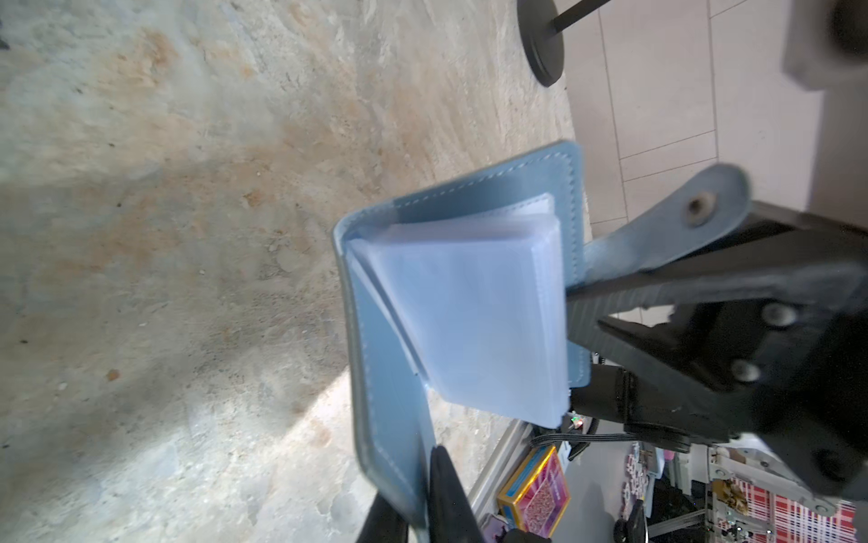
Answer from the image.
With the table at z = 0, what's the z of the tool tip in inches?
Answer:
3.6 inches.
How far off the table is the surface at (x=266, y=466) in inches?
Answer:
0.0 inches.
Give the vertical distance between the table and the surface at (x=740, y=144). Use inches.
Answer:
7.4 inches.
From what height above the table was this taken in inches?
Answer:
6.4 inches.
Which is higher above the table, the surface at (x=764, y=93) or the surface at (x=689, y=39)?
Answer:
The surface at (x=764, y=93).
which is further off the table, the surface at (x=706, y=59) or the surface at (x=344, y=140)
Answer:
The surface at (x=706, y=59).
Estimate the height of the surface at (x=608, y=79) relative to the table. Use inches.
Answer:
1.8 inches.
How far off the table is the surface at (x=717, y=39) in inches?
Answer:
6.8 inches.
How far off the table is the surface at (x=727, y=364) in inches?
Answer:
6.3 inches.
